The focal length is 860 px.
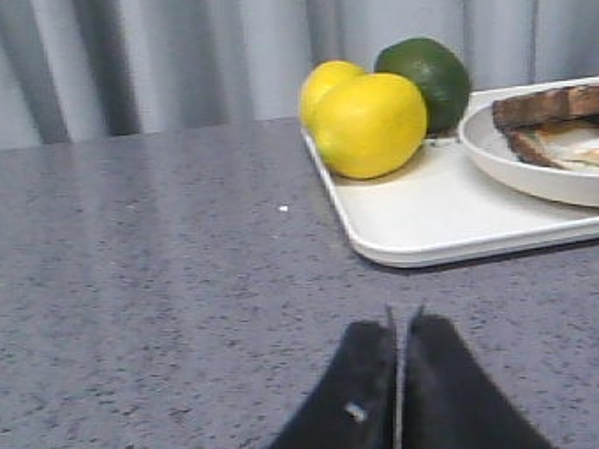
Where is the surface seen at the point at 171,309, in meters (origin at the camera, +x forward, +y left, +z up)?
(0.418, 0.059, -0.039)

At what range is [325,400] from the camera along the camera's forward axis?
98mm

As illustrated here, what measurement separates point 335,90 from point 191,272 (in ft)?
0.527

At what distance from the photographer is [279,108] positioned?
717mm

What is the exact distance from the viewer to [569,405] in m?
0.308

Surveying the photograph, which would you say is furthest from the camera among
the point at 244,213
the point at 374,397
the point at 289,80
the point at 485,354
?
the point at 289,80

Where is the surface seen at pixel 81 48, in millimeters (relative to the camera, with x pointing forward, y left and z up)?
(689, 168, 137)

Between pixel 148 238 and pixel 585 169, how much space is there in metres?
0.248

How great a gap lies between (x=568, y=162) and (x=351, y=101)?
0.136 m

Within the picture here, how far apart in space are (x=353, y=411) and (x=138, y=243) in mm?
412

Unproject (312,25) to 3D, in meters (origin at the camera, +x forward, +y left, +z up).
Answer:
(0.715, -0.011, 0.166)

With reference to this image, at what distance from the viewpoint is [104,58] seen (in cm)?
71.1

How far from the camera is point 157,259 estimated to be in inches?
18.68

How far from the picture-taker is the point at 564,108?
1.531ft

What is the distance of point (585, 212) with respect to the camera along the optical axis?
0.461 m

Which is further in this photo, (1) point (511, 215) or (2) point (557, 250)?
(1) point (511, 215)

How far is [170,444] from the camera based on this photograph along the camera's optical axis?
0.321 metres

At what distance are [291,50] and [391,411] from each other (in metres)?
0.614

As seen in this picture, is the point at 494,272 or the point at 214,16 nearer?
the point at 494,272

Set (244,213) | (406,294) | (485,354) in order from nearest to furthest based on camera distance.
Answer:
(485,354)
(406,294)
(244,213)

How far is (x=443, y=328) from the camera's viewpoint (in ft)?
0.381

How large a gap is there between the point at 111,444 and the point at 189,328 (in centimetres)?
8.1

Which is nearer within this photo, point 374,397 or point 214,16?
point 374,397
